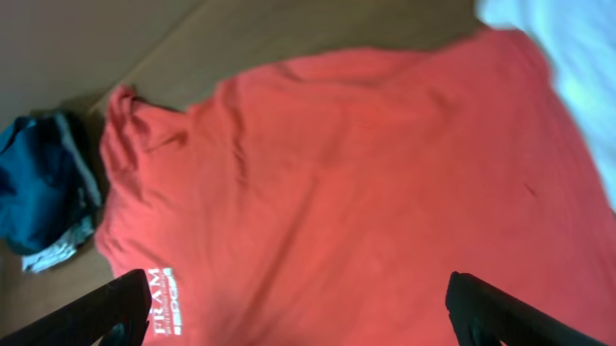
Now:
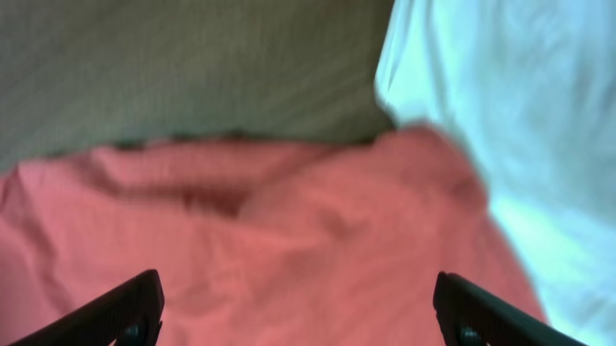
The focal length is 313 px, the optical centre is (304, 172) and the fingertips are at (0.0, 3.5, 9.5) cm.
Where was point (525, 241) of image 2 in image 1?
[584, 108]
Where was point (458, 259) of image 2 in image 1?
[527, 123]
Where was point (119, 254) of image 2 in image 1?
[284, 129]
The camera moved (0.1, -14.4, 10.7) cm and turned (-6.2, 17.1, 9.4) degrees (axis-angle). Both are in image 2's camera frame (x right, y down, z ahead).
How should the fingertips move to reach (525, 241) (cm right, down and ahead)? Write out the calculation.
Match in image 1: (584, 108)
Lens distortion: small
With the camera's turn undone = (584, 108) rotated by (6.2, -17.1, -9.4) degrees = (440, 55)
Parallax in y = 55 - 241 = -186 px
Pixels from centre = 55 - 172 = -117 px
Depth = (focal length * move down - pixels from centre * move ahead) / parallax = (313 * (-14.4) - (-117) * 10.7) / (-186) = (-4507.2 - (-1251.9)) / (-186) = -3255.3 / (-186) = 17.5 cm
Right of the camera = (x - centre x) * depth / focal length = (525 - 304) * 17.5 / 313 = 12.4 cm
Down from the camera = (y - centre y) * depth / focal length = (241 - 172) * 17.5 / 313 = 3.9 cm
Offset = (right, down, depth) - fingertips = (12.4, 3.9, 17.5) - (0.0, 3.5, 9.5) = (12.4, 0.4, 8.0) cm
If I closed now, would that point be between the fingertips? no
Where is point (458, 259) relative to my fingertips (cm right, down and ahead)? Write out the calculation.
Match in image 1: (527, 123)
Lens distortion: small
With the camera's turn undone = (527, 123) rotated by (6.2, -17.1, -9.4) degrees = (400, 72)
Parallax in y = 72 - 259 = -187 px
Pixels from centre = 72 - 172 = -100 px
Depth = (focal length * move down - pixels from centre * move ahead) / parallax = (313 * (-14.4) - (-100) * 10.7) / (-187) = (-4507.2 - (-1070)) / (-187) = -3437.2 / (-187) = 18.4 cm
Right of the camera = (x - centre x) * depth / focal length = (458 - 304) * 18.4 / 313 = 9.1 cm
Down from the camera = (y - centre y) * depth / focal length = (259 - 172) * 18.4 / 313 = 5.1 cm
Offset = (right, down, depth) - fingertips = (9.1, 5.1, 18.4) - (0.0, 3.5, 9.5) = (9.1, 1.6, 8.9) cm
If I closed now, would that point be between the fingertips? no
